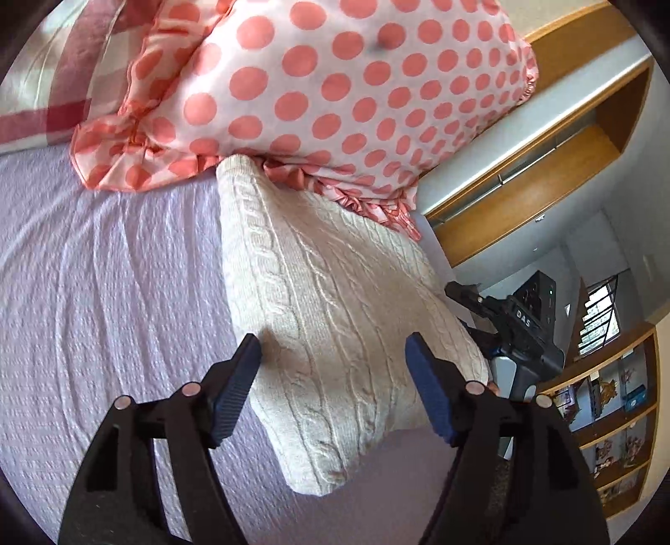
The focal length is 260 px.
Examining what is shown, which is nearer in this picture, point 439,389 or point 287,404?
point 439,389

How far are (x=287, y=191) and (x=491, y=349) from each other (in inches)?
12.09

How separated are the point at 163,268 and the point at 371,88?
0.23 meters

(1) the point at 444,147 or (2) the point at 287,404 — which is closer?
(2) the point at 287,404

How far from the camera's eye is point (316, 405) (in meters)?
0.12

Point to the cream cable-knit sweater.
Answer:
(335,318)

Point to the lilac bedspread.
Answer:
(104, 293)

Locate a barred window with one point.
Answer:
[599, 315]

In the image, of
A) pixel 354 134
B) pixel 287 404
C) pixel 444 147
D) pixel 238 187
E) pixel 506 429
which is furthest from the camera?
pixel 444 147

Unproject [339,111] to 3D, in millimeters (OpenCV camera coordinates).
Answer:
(5, -152, 205)

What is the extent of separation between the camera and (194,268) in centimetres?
15.7

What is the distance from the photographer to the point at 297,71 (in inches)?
6.00

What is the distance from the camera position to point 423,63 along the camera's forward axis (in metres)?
0.18

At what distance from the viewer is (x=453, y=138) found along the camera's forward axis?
1.028 ft

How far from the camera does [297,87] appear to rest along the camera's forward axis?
16.6 centimetres

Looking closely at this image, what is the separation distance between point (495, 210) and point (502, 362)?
4.993ft

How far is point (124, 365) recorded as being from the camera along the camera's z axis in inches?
3.82

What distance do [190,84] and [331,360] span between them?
0.714 ft

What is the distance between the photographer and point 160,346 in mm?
118

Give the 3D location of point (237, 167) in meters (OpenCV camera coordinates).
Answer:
(-0.083, -0.090, 0.195)

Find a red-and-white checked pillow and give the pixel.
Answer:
(55, 84)
